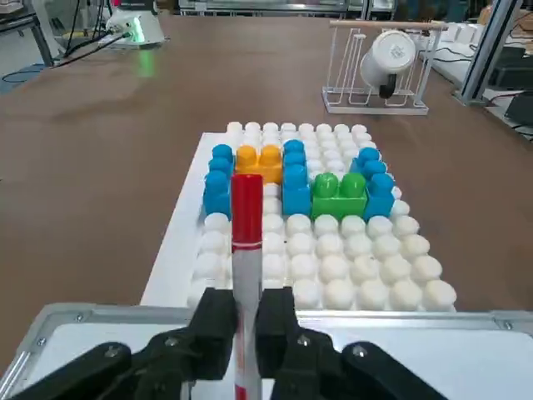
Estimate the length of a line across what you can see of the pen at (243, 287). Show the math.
True size ≈ 1.1 cm
Opposite edges: (233, 287), (261, 287)
Size in pixels = 261 - 233 = 28 px
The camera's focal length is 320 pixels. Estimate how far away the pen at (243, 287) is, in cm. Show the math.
Distance from the camera = focal length * true size / size in pixels = 320 * 1.1 / 28 = 12.6 cm
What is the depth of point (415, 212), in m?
0.448
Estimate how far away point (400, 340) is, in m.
0.269
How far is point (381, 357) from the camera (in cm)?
9.3
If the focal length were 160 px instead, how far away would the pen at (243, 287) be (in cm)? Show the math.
Distance from the camera = focal length * true size / size in pixels = 160 * 1.1 / 28 = 6.3 cm
